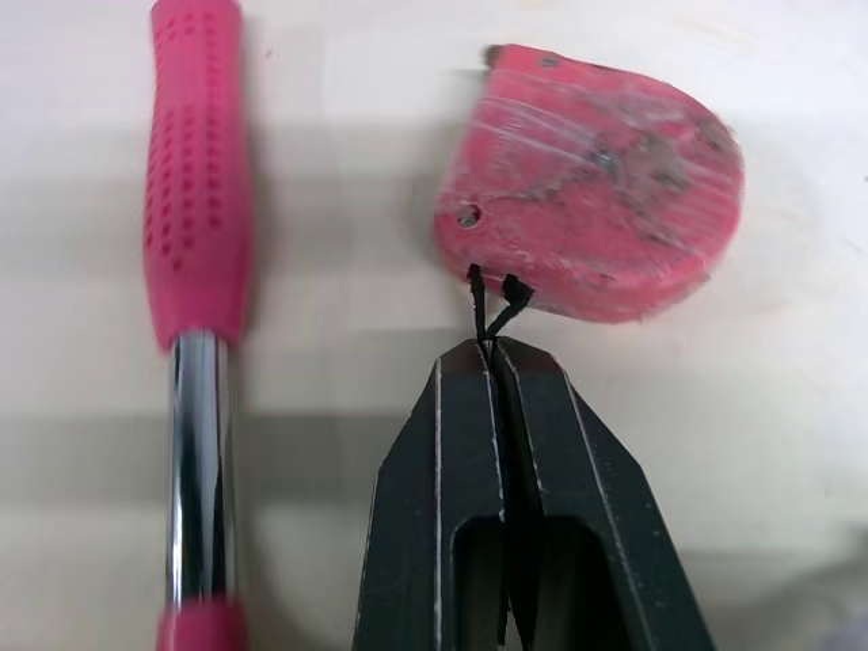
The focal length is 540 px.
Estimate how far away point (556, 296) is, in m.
0.097
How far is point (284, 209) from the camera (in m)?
0.114
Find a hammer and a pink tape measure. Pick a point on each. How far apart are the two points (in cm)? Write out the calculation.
Hammer: at (198, 205), depth ≈ 10.8 cm
Pink tape measure: at (597, 205), depth ≈ 9.7 cm
Gap across the image ≈ 7.7 cm
Depth gap = 10.8 - 9.7 = 1.1 cm
Straight-line distance = sqrt(gap across the image^2 + depth gap^2) = sqrt(7.7^2 + 1.1^2) = 7.8 cm
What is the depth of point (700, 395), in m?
0.096
